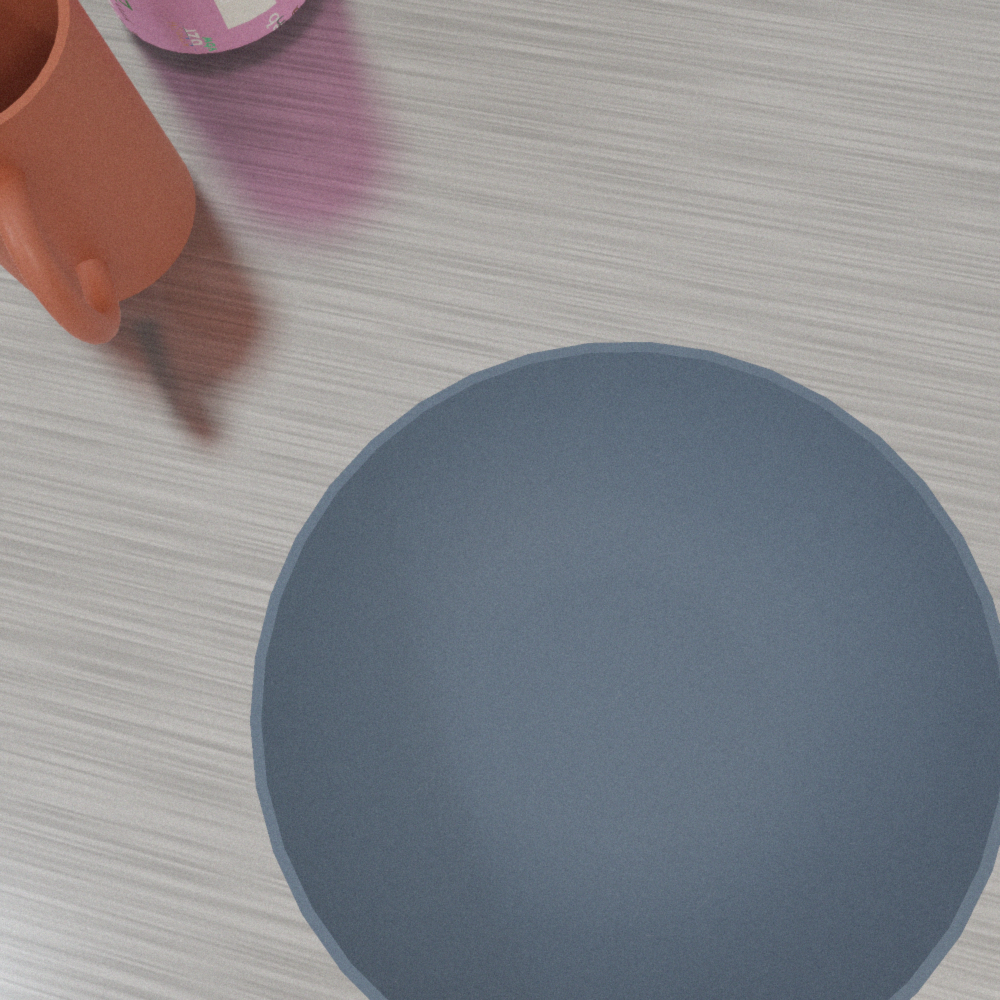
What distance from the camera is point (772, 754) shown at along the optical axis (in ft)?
1.079

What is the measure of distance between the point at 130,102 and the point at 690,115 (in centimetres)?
18.0

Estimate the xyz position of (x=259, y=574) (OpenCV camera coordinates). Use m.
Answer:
(-0.075, 0.023, 0.362)

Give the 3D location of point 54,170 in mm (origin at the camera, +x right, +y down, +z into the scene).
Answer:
(-125, -92, 325)

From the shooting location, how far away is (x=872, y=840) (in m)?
0.306

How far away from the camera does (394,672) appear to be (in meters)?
0.336

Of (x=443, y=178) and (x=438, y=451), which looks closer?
(x=438, y=451)

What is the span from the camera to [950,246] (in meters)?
0.369

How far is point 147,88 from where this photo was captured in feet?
1.359

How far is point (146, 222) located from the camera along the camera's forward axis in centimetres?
37.0

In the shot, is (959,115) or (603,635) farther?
(959,115)

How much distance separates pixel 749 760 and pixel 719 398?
103 millimetres

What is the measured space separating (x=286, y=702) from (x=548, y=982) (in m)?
0.101

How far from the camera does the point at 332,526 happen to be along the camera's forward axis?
31.9cm

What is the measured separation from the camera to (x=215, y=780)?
0.346m

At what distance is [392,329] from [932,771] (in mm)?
210
